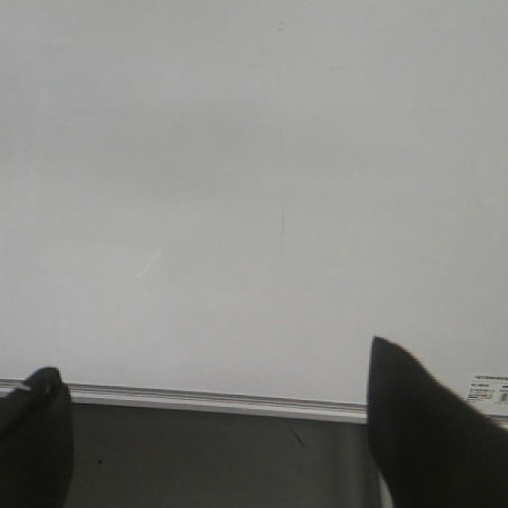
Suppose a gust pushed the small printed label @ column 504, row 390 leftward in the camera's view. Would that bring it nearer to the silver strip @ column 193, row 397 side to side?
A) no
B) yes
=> B
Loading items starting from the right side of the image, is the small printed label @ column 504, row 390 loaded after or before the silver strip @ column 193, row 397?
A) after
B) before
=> B
